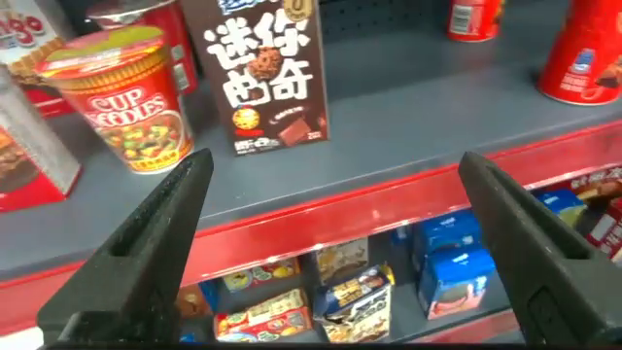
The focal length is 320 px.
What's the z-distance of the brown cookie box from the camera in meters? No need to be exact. Close to 0.24 metres.
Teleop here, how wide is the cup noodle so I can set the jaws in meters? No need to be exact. Best guess: 0.08 metres.
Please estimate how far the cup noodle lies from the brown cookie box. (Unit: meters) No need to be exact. About 0.10 metres apart.
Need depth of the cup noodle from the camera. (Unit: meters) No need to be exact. Around 0.22 metres.
